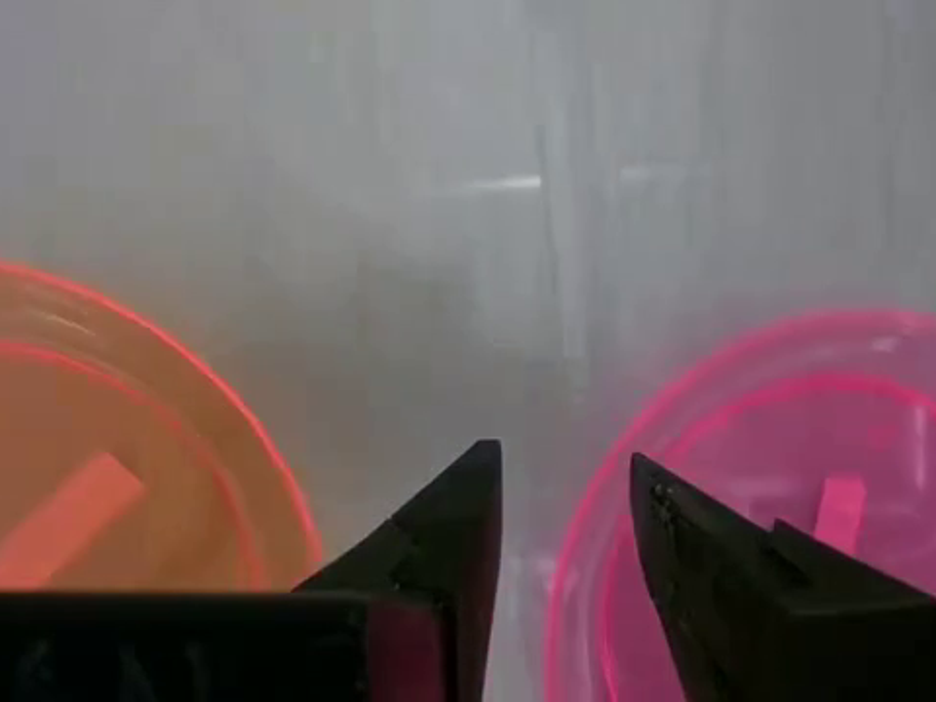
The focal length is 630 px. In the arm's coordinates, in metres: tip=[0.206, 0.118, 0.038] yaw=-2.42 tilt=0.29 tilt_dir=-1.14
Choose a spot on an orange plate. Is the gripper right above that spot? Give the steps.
Orange plate: at (28, 468)
Spot straight below the gripper: (518, 409)
Error right in the image ≈ -0.117 m
Error up in the image ≈ -0.012 m
Image right, in the arm's axes = (cos(yaw), sin(yaw)) = (cos(-2.42), sin(-2.42)) = (-0.751, -0.661)
Image up, in the arm's axes = (-sin(yaw), cos(yaw)) = (0.661, -0.751)
Move = error right × image right + error up × image up = -0.117 × (-0.751, -0.661) + (-0.012) × (0.661, -0.751) = (0.080, 0.086) m
New position = tip + move = (0.206, 0.118) + (0.080, 0.086) = (0.286, 0.204) m
Length of the move = √(0.080² + 0.086²) = 0.117 m
Lined up (within 0.02 m)? 0.117 ≥ 0.02, so no
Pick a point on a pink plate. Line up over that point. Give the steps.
Pink plate: at (884, 449)
Spot straight below the gripper: (518, 409)
Error right in the image ≈ 0.101 m
Error up in the image ≈ -0.012 m
Image right, in the arm's axes = (cos(yaw), sin(yaw)) = (cos(-2.42), sin(-2.42)) = (-0.751, -0.661)
Image up, in the arm's axes = (-sin(yaw), cos(yaw)) = (0.661, -0.751)
Move = error right × image right + error up × image up = 0.101 × (-0.751, -0.661) + (-0.012) × (0.661, -0.751) = (-0.084, -0.058) m
New position = tip + move = (0.206, 0.118) + (-0.084, -0.058) = (0.122, 0.060) m
Length of the move = √((-0.084)² + (-0.058)²) = 0.102 m
Lined up before the move (within 0.02 m)? 0.102 ≥ 0.02, so no
